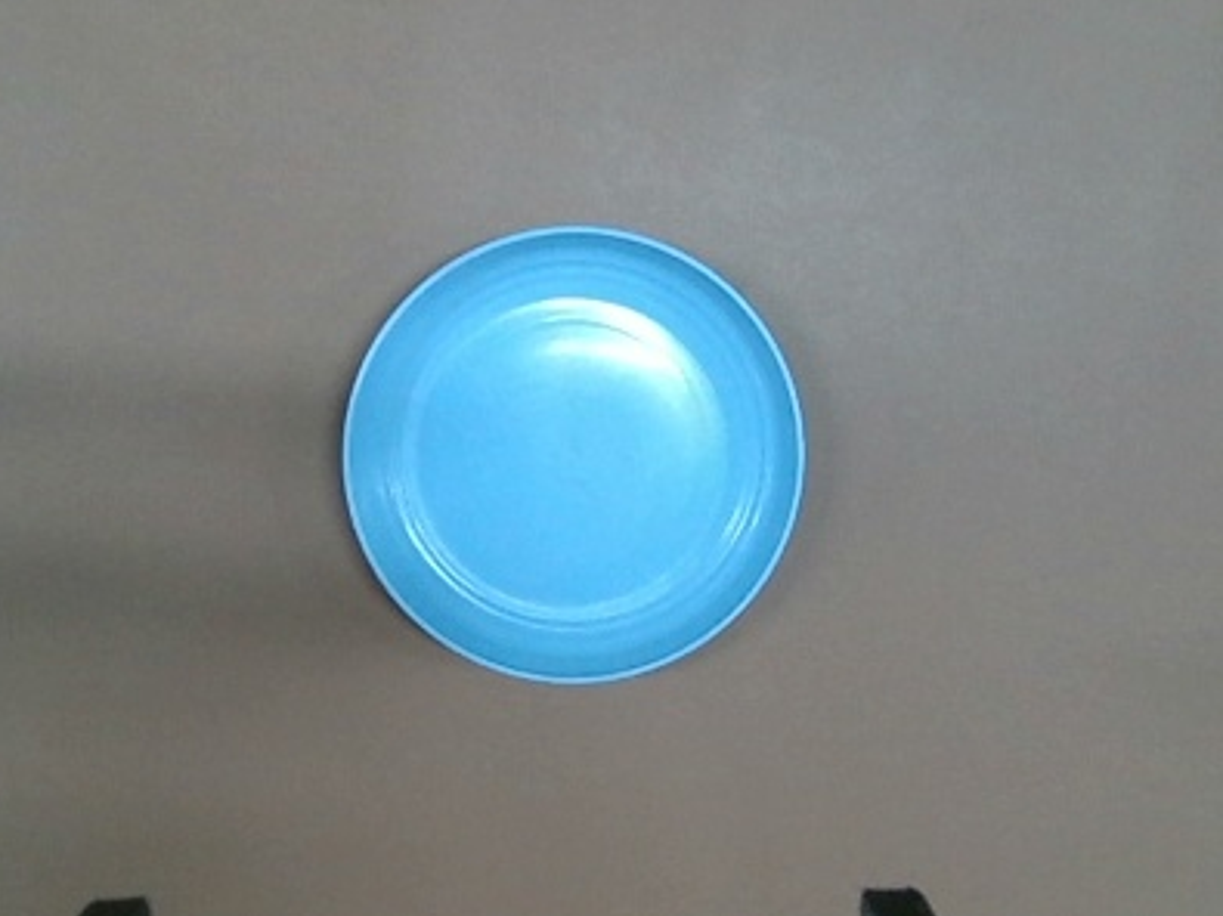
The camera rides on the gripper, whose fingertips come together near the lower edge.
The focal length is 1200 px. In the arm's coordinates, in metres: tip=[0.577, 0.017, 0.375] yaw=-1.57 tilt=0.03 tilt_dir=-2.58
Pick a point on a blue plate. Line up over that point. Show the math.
Blue plate: at (574, 456)
Going straight down, the gripper lands at: (546, 489)
Offset right in the image ~ 0.012 m
Offset up in the image ~ 0.014 m
Image right, in the arm's axes = (cos(yaw), sin(yaw)) = (cos(-1.57), sin(-1.57)) = (0.001, -1.000)
Image up, in the arm's axes = (-sin(yaw), cos(yaw)) = (1.000, 0.001)
Move = offset right * image right + offset up * image up = 0.012 * (0.001, -1.000) + 0.014 * (1.000, 0.001) = (0.014, -0.012) m
Goal = tip + move = (0.577, 0.017) + (0.014, -0.012) = (0.591, 0.005) m
Length of the move = sqrt(0.014**2 + (-0.012)**2) = 0.018 m
Lined up already (within 0.02 m)? 0.018 < 0.02, so yes
